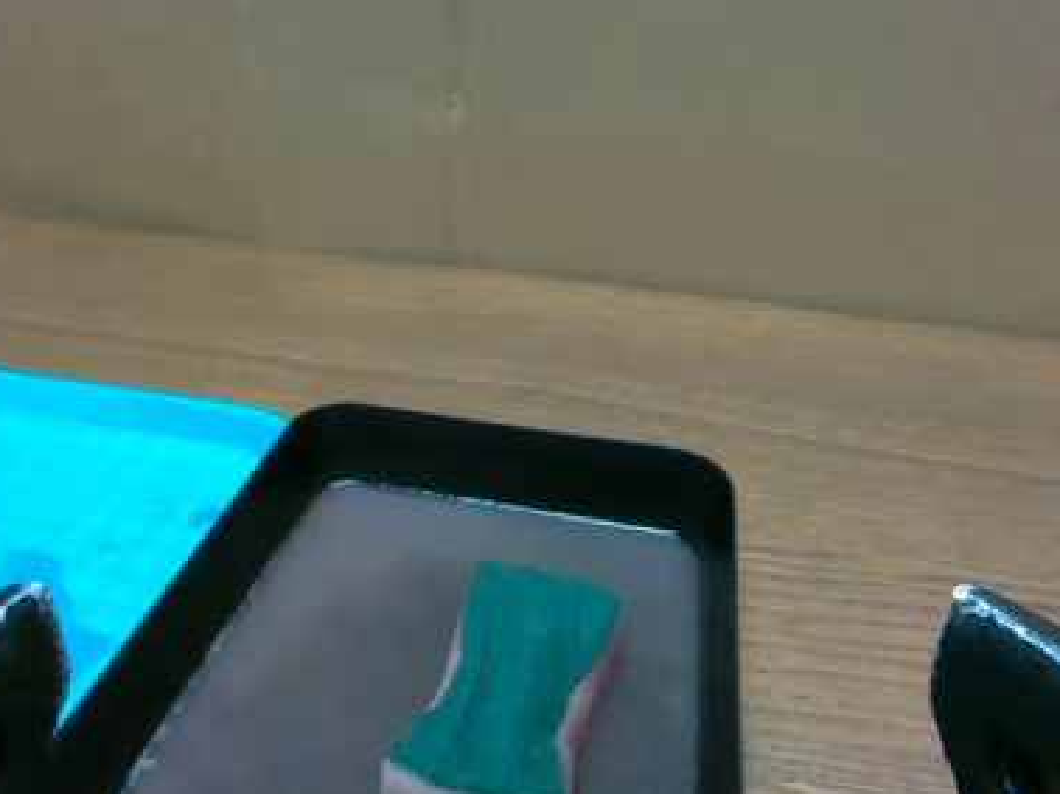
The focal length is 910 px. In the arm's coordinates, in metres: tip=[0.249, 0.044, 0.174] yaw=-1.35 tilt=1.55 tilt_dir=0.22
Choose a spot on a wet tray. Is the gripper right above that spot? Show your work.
Wet tray: at (262, 691)
Going straight down, the gripper lands: below the image
Offset right in the image ≈ -0.074 m
Offset up in the image ≈ 0.151 m
Image right, in the arm's axes = (cos(yaw), sin(yaw)) = (cos(-1.35), sin(-1.35)) = (0.219, -0.976)
Image up, in the arm's axes = (-sin(yaw), cos(yaw)) = (0.976, 0.219)
Move = offset right × image right + offset up × image up = -0.074 × (0.219, -0.976) + 0.151 × (0.976, 0.219) = (0.131, 0.105) m
New position = tip + move = (0.249, 0.044) + (0.131, 0.105) = (0.380, 0.149) m
Length of the move = √(0.131² + 0.105²) = 0.168 m
Lined up (within 0.02 m)? 0.168 ≥ 0.02, so no
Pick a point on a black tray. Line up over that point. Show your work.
Black tray: at (629, 486)
Going straight down, the gripper lands: below the image
Offset right in the image ≈ 0.062 m
Offset up in the image ≈ 0.242 m
Image right, in the arm's axes = (cos(yaw), sin(yaw)) = (cos(-1.35), sin(-1.35)) = (0.219, -0.976)
Image up, in the arm's axes = (-sin(yaw), cos(yaw)) = (0.976, 0.219)
Move = offset right × image right + offset up × image up = 0.062 × (0.219, -0.976) + 0.242 × (0.976, 0.219) = (0.250, -0.008) m
New position = tip + move = (0.249, 0.044) + (0.250, -0.008) = (0.499, 0.036) m
Length of the move = √(0.250² + (-0.008)²) = 0.250 m
Lined up before the move (within 0.02 m)? 0.250 ≥ 0.02, so no
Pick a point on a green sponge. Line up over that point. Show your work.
Green sponge: at (537, 624)
Going straight down, the gripper lands: below the image
Offset right in the image ≈ 0.019 m
Offset up in the image ≈ 0.157 m
Image right, in the arm's axes = (cos(yaw), sin(yaw)) = (cos(-1.35), sin(-1.35)) = (0.219, -0.976)
Image up, in the arm's axes = (-sin(yaw), cos(yaw)) = (0.976, 0.219)
Move = offset right × image right + offset up × image up = 0.019 × (0.219, -0.976) + 0.157 × (0.976, 0.219) = (0.157, 0.016) m
New position = tip + move = (0.249, 0.044) + (0.157, 0.016) = (0.406, 0.060) m
Length of the move = √(0.157² + 0.016²) = 0.158 m
Lined up before the move (within 0.02 m)? 0.158 ≥ 0.02, so no
